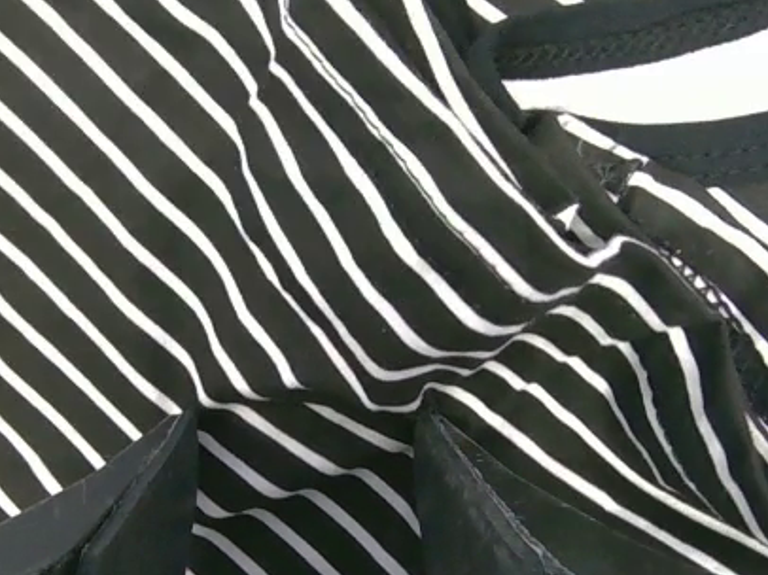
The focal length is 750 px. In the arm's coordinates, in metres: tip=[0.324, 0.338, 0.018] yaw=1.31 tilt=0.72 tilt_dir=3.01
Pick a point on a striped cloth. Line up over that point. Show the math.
Striped cloth: pixel (125, 154)
Where the gripper would land: (303, 434)
Offset right in the picture ≈ -0.034 m
Offset up in the picture ≈ 0.055 m
Picture right, in the arm's axes = (cos(yaw), sin(yaw)) = (cos(1.31), sin(1.31)) = (0.258, 0.966)
Picture up, in the arm's axes = (-sin(yaw), cos(yaw)) = (-0.966, 0.258)
Move = offset right * picture right + offset up * picture up = -0.034 * (0.258, 0.966) + 0.055 * (-0.966, 0.258) = (-0.062, -0.019) m
Goal = tip + move = (0.324, 0.338) + (-0.062, -0.019) = (0.262, 0.319) m
Distance to move = sqrt((-0.062)^2 + (-0.019)^2) = 0.065 m
Lined up before moving (within 0.02 m)? 0.065 >= 0.02, so no
